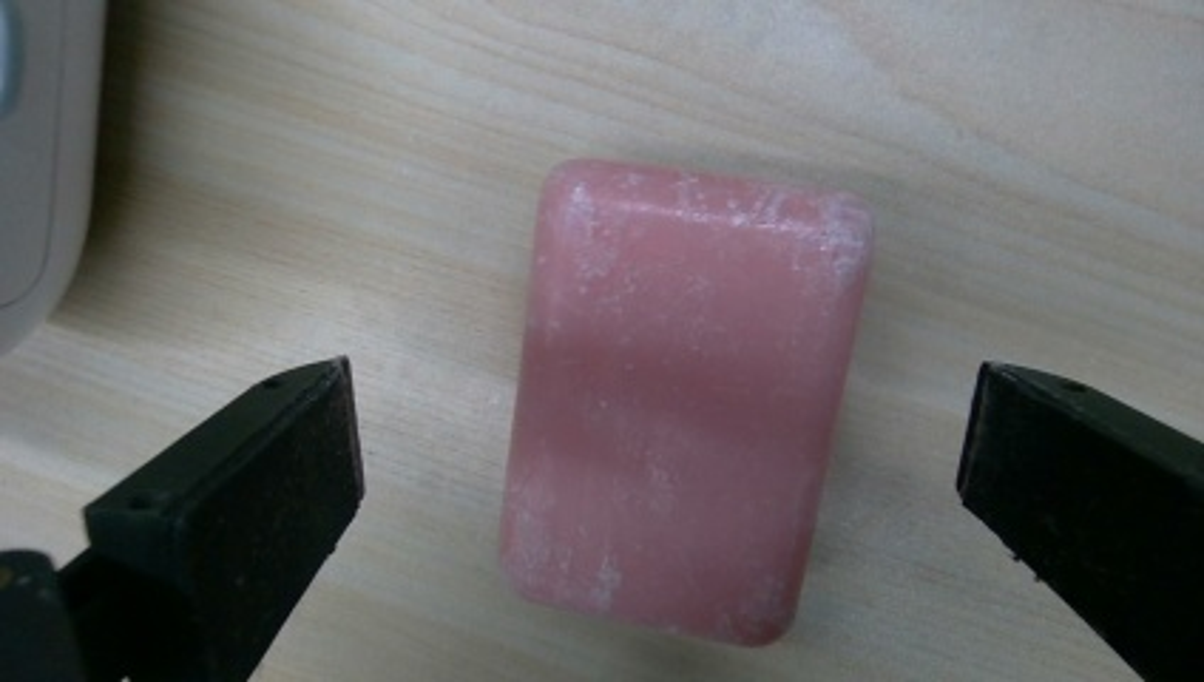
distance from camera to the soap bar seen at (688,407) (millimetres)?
About 96 mm.
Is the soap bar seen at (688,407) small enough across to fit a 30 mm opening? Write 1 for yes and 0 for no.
0
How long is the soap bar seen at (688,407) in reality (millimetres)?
About 74 mm.
